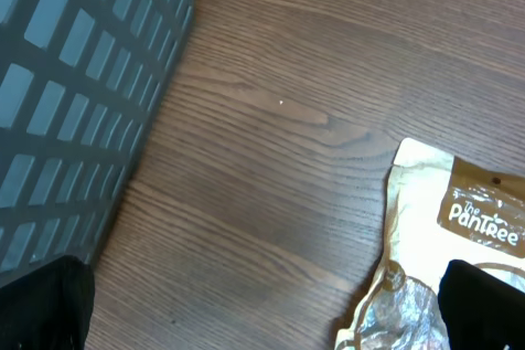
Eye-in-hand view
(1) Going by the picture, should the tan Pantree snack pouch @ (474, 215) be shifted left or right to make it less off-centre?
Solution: left
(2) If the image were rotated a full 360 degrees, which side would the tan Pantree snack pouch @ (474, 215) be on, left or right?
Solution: right
